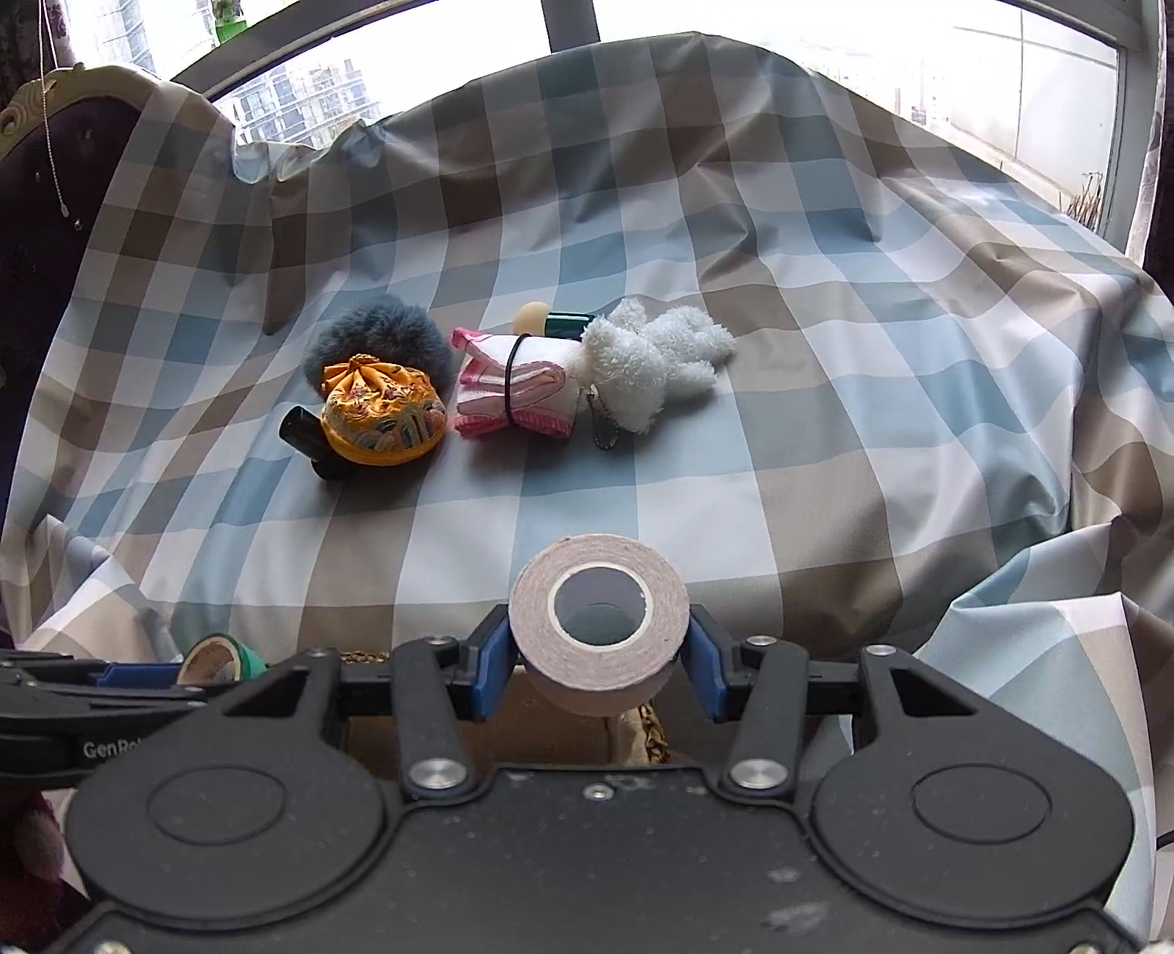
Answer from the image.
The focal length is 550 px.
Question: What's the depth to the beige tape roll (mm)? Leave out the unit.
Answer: 128

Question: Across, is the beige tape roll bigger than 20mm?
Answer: Yes

